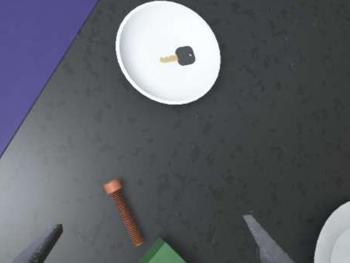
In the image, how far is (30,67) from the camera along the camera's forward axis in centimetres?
108.6

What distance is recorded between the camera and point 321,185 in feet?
1.158

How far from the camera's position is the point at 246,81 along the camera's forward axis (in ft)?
1.129

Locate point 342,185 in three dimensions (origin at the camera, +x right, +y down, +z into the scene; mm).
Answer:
(215, 70, 363)

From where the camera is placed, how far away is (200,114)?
318mm

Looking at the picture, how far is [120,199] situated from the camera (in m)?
0.267

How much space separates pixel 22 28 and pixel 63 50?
0.561ft

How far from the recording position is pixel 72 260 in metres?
0.256

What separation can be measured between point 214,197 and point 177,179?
0.155 ft

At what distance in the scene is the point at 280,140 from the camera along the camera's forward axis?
0.345 m

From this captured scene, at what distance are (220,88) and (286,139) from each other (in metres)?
0.105

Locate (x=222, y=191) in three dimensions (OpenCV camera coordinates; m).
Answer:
(0.052, 0.066, 0.311)

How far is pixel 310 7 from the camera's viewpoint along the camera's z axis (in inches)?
15.58

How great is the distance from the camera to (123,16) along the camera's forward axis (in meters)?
0.309

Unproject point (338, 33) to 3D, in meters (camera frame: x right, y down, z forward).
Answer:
(0.234, -0.140, 0.404)
